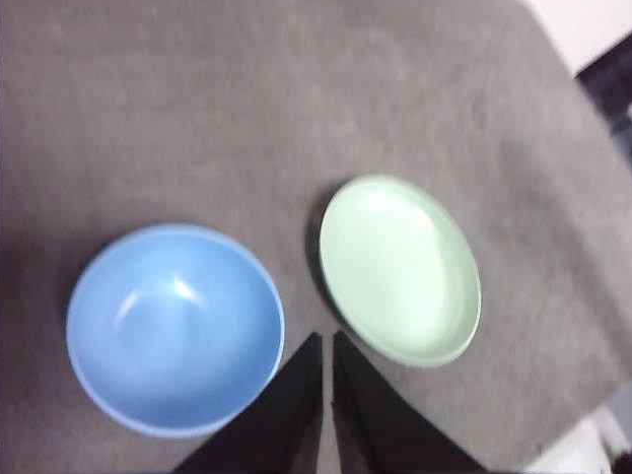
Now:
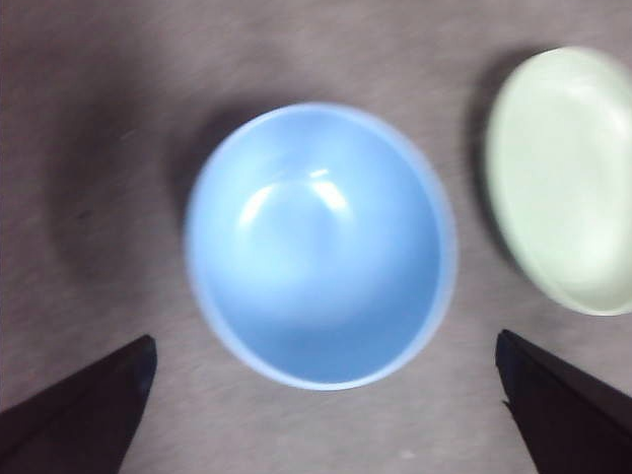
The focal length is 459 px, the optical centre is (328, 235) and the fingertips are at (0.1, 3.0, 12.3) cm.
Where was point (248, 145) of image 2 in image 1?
[114, 263]
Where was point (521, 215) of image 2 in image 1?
[355, 298]
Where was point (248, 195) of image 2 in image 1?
[119, 302]
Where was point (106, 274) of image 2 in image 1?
[3, 378]
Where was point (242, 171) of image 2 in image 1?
[112, 283]
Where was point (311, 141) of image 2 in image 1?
[169, 255]
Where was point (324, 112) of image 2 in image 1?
[178, 233]
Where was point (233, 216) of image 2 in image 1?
[108, 319]
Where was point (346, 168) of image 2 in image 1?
[200, 273]
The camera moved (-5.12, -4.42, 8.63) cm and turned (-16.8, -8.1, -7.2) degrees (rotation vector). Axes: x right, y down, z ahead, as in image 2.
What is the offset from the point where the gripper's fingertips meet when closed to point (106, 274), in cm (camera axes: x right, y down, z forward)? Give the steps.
In image 1: (3, 378)
Lens distortion: small
With the camera's turn undone = (3, 378) rotated by (16.8, 8.1, 7.2) degrees = (95, 201)
Shift in y = 201 - 274 = -73 px
Pixels from centre = 201 - 235 = -34 px
Depth = (focal length * move down - pixels from centre * move ahead) / shift = (459 * (-4.42) - (-34) * 8.63) / (-73) = (-2028.78 - (-293.42)) / (-73) = -1735.36 / (-73) = 23.8 cm
Right of the camera = (x - centre x) * depth / focal length = (106 - 328) * 23.8 / 459 = -11.5 cm
Down from the camera = (y - centre y) * depth / focal length = (274 - 235) * 23.8 / 459 = 2.0 cm
From the fingertips = (right, down, depth) - fingertips = (-11.5, 2.0, 23.8) - (0.1, 3.0, 12.3) = (-11.6, -1.0, 11.5) cm
Between the fingers? no
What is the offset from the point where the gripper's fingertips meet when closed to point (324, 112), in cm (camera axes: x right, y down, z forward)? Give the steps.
In image 1: (178, 233)
Lens distortion: small
With the camera's turn undone = (178, 233) rotated by (16.8, 8.1, 7.2) degrees = (252, 82)
Shift in x = 252 - 324 = -72 px
Pixels from centre = 252 - 328 = -76 px
Depth = (focal length * move right - pixels from centre * move ahead) / shift = (459 * (-5.12) - (-76) * 8.63) / (-72) = (-2350.08 - (-655.88)) / (-72) = -1694.2 / (-72) = 23.5 cm
Right of the camera = (x - centre x) * depth / focal length = (324 - 328) * 23.5 / 459 = -0.2 cm
Down from the camera = (y - centre y) * depth / focal length = (112 - 235) * 23.5 / 459 = -6.3 cm
From the fingertips = (right, down, depth) - fingertips = (-0.2, -6.3, 23.5) - (0.1, 3.0, 12.3) = (-0.3, -9.3, 11.2) cm
Between the fingers? no
